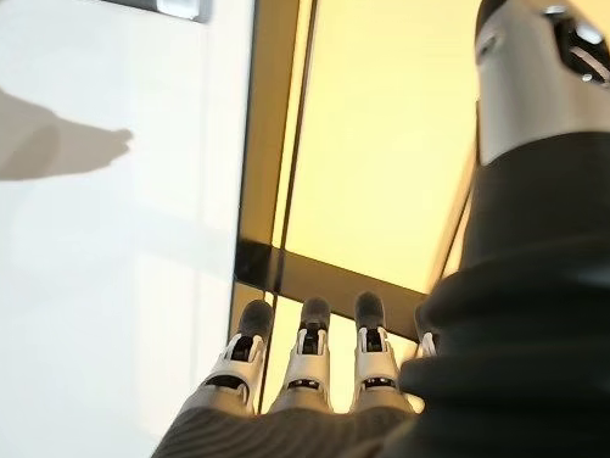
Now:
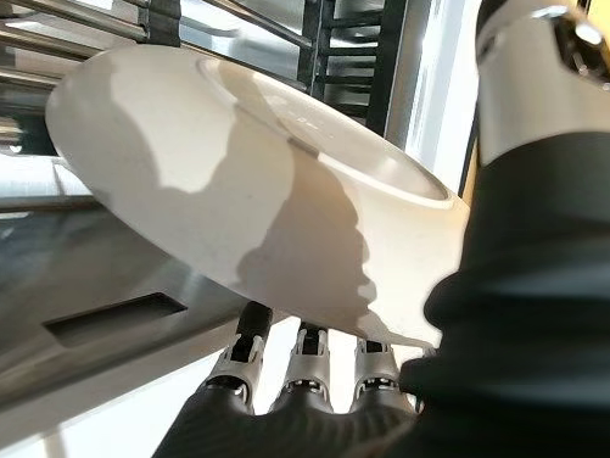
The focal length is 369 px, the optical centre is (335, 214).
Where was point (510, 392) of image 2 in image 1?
on the gripper
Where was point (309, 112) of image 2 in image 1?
out of view
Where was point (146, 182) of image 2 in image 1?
out of view
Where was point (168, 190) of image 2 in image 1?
out of view
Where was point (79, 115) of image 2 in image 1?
out of view
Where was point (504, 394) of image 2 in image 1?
on the gripper
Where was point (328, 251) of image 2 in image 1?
out of view
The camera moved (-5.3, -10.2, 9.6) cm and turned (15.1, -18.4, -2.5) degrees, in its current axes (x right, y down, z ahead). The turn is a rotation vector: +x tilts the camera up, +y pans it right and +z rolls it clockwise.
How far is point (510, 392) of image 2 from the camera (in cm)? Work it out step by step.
Same point in image 1: it moves with the camera, so can't triangulate
Depth ~ 4.3 cm
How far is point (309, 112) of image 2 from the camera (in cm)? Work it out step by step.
Same point in image 1: out of view, so can't triangulate
Depth ~ 19.0 cm
